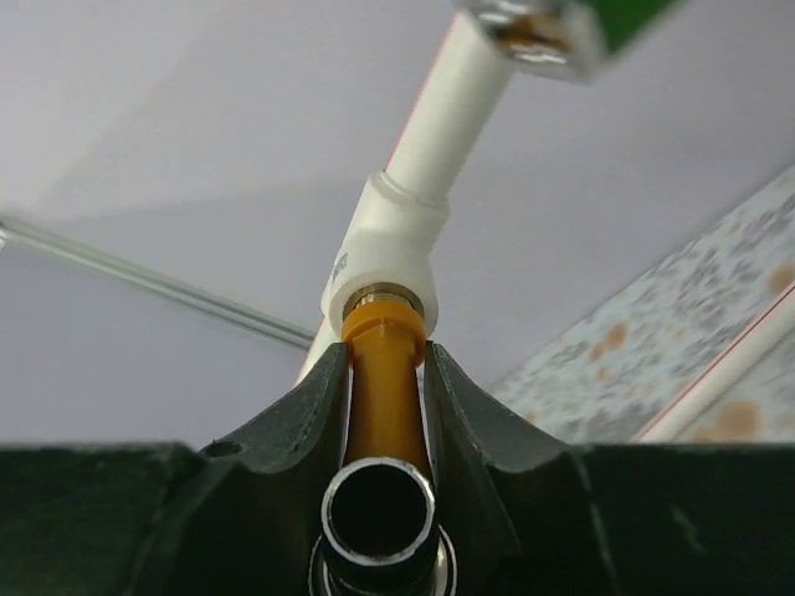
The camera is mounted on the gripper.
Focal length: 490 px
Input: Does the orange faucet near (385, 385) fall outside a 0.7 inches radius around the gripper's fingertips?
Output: yep
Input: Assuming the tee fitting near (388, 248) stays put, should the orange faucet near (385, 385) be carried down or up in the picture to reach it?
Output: up
